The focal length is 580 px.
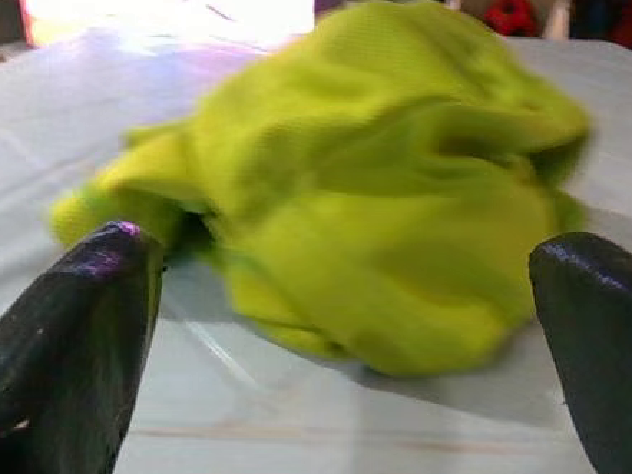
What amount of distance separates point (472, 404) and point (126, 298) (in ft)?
0.463

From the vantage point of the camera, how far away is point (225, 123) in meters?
0.230

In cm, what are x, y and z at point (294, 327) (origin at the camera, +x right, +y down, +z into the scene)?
(-0.8, 3.2, 20.8)

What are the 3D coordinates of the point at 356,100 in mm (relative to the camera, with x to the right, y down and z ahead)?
(14, -48, 205)

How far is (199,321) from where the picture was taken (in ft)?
0.718

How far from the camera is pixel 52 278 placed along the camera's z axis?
0.075 metres

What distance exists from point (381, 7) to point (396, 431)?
6.54 inches

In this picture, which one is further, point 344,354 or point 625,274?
point 344,354

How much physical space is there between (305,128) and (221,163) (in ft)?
0.120

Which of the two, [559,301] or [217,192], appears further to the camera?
[217,192]

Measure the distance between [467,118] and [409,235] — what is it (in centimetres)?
4.4

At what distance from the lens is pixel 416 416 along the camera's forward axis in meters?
0.185

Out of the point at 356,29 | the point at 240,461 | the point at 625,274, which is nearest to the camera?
the point at 625,274

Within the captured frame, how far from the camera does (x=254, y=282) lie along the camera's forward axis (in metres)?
0.214

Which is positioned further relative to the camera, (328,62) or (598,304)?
(328,62)

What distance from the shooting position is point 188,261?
253 millimetres

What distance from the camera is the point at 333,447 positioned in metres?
0.175

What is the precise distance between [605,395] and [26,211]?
28.9 cm

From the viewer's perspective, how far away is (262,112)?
0.728 ft

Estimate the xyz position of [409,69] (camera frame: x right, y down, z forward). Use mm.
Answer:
(35, -63, 217)

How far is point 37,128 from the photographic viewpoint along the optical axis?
41.9 centimetres

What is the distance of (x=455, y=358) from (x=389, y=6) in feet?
0.486

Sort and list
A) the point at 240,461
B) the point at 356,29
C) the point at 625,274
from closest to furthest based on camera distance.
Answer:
the point at 625,274
the point at 240,461
the point at 356,29
